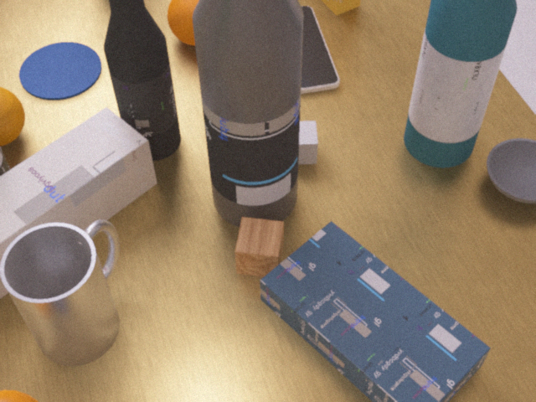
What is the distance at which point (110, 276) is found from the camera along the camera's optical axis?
723 millimetres

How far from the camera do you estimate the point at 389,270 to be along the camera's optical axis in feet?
2.233

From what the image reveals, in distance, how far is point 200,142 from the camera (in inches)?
32.48

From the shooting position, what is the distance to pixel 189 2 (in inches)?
34.32

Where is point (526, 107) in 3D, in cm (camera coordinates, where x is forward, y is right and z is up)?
(85.2, 29.3, 10.6)

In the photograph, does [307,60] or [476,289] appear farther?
[307,60]

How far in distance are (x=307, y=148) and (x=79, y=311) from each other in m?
0.301

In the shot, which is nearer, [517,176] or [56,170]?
[56,170]

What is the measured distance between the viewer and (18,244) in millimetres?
614

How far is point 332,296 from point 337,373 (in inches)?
2.63

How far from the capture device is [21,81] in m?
0.880

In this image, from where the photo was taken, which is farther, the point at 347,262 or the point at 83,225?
the point at 83,225

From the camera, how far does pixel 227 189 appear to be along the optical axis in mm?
715

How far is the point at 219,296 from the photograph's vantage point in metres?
0.708

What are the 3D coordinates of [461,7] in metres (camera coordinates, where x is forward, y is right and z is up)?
(0.647, 0.166, 0.166)

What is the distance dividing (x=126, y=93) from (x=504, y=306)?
41.3cm

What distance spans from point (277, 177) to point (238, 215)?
0.067 meters
